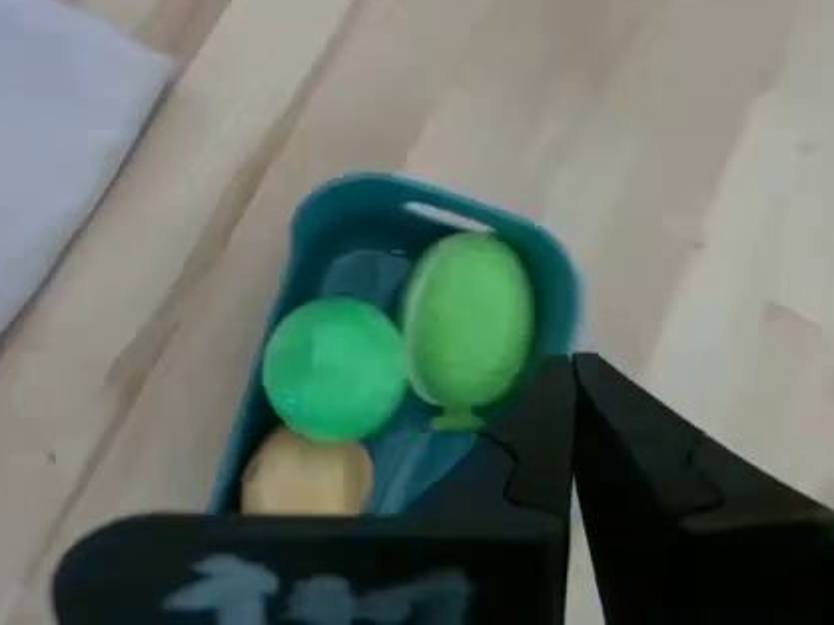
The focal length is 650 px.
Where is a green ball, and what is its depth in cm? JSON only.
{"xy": [336, 346], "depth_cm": 20.5}
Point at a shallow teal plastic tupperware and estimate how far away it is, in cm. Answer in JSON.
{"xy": [372, 218], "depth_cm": 23.3}
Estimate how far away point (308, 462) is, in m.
0.21
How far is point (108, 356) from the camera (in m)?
0.23
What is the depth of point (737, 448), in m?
0.30
